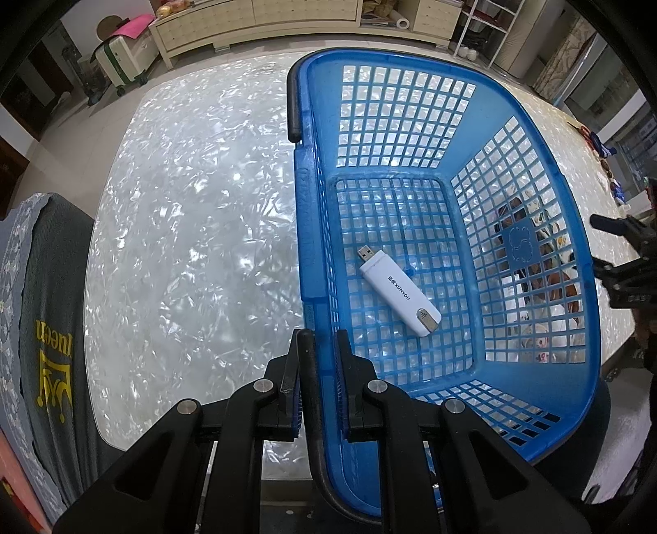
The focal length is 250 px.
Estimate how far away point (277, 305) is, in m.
0.214
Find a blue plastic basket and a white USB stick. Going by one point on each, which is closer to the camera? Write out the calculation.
Blue plastic basket: pixel (418, 160), depth ≈ 22.4 cm
White USB stick: pixel (389, 280), depth ≈ 20.1 cm
Comparison: 20.1 < 22.4
Closer: white USB stick
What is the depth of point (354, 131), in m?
0.188
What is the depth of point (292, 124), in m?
0.099
